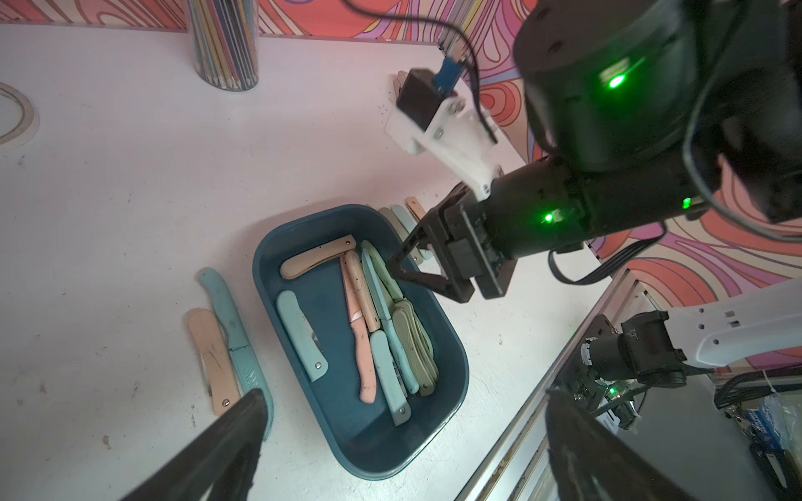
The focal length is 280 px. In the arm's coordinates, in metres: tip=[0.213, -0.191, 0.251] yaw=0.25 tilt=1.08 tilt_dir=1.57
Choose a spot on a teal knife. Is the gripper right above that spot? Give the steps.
Teal knife: at (229, 312)
Spot straight below the gripper: (314, 419)
Error right in the image: about -0.088 m
Error up in the image: about 0.088 m
Image right, in the arm's axes = (cos(yaw), sin(yaw)) = (cos(0.25), sin(0.25)) = (0.969, 0.247)
Image up, in the arm's axes = (-sin(yaw), cos(yaw)) = (-0.247, 0.969)
Move = error right * image right + error up * image up = -0.088 * (0.969, 0.247) + 0.088 * (-0.247, 0.969) = (-0.107, 0.064) m
Target = tip + move = (0.213, -0.191) + (-0.107, 0.064) = (0.106, -0.127) m
Length of the move = sqrt((-0.107)^2 + 0.064^2) = 0.125 m
Lined up (within 0.02 m)? 0.125 >= 0.02, so no
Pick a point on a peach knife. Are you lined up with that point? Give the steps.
Peach knife: at (212, 346)
Spot straight below the gripper: (314, 419)
Error right in the image: about -0.094 m
Error up in the image: about 0.057 m
Image right, in the arm's axes = (cos(yaw), sin(yaw)) = (cos(0.25), sin(0.25)) = (0.969, 0.247)
Image up, in the arm's axes = (-sin(yaw), cos(yaw)) = (-0.247, 0.969)
Move = error right * image right + error up * image up = -0.094 * (0.969, 0.247) + 0.057 * (-0.247, 0.969) = (-0.105, 0.032) m
Target = tip + move = (0.213, -0.191) + (-0.105, 0.032) = (0.108, -0.159) m
Length of the move = sqrt((-0.105)^2 + 0.032^2) = 0.110 m
Lined up (within 0.02 m)? 0.110 >= 0.02, so no
